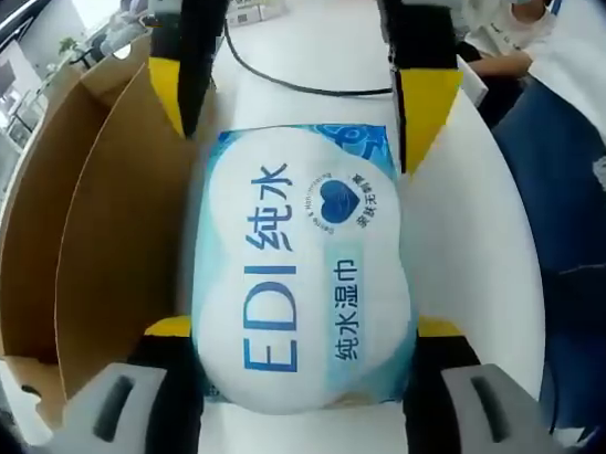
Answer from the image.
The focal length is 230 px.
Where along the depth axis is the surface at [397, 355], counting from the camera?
~0.070m.
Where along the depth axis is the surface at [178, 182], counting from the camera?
~0.146m.
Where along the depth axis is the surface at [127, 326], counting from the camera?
~0.088m.
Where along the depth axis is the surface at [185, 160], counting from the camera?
~0.153m.
